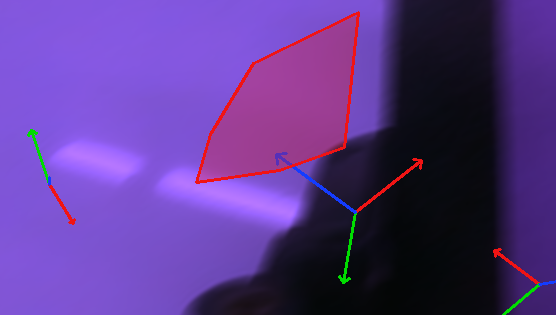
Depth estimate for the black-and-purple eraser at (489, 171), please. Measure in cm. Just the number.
8.7
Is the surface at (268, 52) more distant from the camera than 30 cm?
no
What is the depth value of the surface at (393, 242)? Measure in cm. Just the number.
8.6
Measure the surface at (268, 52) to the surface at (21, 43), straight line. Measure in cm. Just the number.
7.5
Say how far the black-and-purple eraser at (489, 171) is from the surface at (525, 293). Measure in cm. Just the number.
1.6
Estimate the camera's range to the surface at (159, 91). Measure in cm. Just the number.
21.1
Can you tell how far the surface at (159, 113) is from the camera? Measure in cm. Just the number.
20.8
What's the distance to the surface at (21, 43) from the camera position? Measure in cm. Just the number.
22.8
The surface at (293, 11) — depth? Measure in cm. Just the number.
21.8
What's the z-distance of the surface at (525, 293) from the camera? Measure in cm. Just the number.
7.9
